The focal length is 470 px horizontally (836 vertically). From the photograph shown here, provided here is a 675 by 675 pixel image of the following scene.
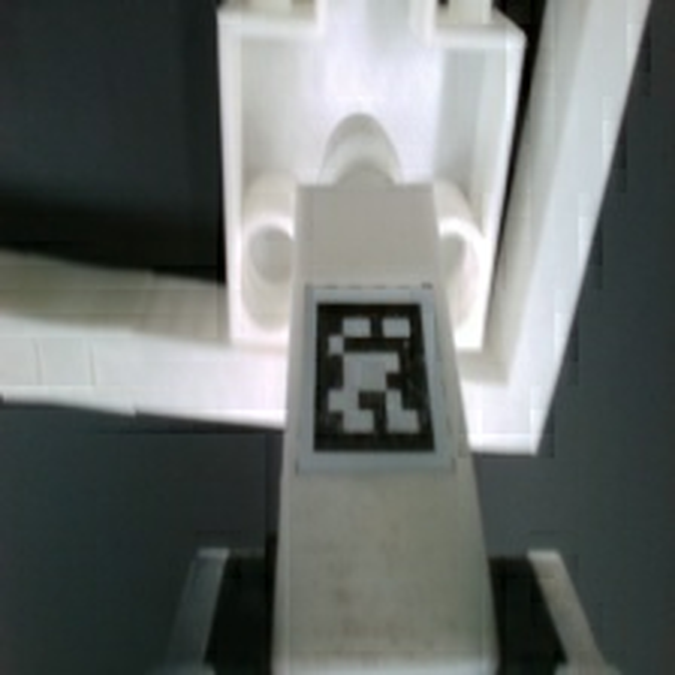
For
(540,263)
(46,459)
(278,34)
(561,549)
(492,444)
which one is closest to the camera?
(278,34)

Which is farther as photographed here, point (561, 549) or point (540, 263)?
point (561, 549)

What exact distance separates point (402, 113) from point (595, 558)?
0.626ft

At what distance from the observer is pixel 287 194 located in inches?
7.48

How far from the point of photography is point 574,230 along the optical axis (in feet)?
0.607

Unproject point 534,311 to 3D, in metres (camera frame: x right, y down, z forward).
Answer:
(0.079, -0.005, 0.195)

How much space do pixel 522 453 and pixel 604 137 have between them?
0.356ft

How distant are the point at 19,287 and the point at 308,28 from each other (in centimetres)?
13.3

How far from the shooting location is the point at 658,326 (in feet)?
0.770

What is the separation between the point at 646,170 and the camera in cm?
21.2

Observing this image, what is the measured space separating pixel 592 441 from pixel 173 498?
219mm

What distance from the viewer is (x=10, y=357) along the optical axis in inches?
7.19

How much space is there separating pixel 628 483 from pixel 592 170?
132 millimetres

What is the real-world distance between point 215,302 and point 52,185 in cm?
7.0

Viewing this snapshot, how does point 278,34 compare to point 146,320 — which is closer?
point 278,34

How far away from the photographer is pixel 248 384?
0.196 metres

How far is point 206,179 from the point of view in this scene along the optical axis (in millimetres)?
199

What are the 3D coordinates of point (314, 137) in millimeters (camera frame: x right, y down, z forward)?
(-11, -45, 197)

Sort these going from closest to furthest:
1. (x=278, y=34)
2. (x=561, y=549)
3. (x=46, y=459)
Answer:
(x=278, y=34) < (x=46, y=459) < (x=561, y=549)

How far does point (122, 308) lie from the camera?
197 millimetres

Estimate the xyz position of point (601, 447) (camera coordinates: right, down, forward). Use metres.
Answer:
(0.137, 0.034, 0.253)

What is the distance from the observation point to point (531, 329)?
0.197 metres

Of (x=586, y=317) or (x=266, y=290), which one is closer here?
(x=266, y=290)
